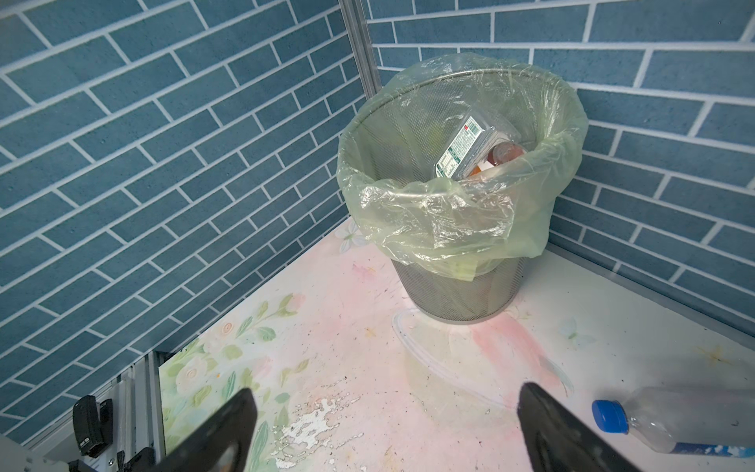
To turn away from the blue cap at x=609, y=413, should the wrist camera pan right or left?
left

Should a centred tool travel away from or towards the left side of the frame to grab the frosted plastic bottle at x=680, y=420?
away from

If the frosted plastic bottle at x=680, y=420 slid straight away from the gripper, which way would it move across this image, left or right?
right

